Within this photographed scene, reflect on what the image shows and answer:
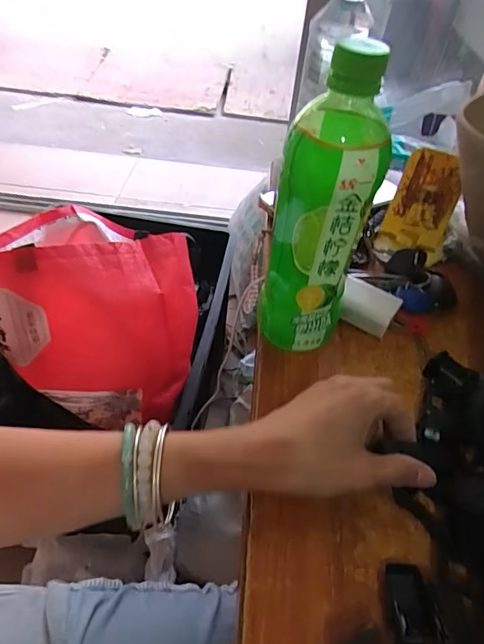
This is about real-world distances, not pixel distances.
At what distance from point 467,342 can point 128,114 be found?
2226 mm

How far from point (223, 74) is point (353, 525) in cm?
256.1

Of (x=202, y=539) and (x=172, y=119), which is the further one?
(x=172, y=119)

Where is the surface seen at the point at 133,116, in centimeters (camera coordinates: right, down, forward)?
(-51.6, -98.5, 220.6)

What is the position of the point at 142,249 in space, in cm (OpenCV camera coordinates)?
(-14.0, -10.2, 65.1)

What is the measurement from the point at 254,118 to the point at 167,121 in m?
0.41

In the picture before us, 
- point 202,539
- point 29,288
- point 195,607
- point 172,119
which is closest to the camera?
point 195,607

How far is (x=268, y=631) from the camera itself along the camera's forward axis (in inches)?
9.51

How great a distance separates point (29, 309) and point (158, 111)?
1903mm

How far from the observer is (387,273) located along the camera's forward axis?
1.434ft

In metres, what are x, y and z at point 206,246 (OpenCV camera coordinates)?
(-0.074, -0.159, 0.973)

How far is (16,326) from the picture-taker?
1.836 ft

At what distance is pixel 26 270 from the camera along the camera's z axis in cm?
53.6

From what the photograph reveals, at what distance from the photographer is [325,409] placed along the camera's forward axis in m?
0.26

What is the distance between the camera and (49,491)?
0.26 metres

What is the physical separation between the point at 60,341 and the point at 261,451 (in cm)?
42.5

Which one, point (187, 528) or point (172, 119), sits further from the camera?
point (172, 119)

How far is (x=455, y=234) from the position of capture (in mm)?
484

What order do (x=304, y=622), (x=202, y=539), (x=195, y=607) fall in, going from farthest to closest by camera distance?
1. (x=202, y=539)
2. (x=195, y=607)
3. (x=304, y=622)

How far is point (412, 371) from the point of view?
0.37 m

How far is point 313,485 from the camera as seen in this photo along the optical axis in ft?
0.81

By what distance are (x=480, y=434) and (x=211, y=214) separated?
4.422ft
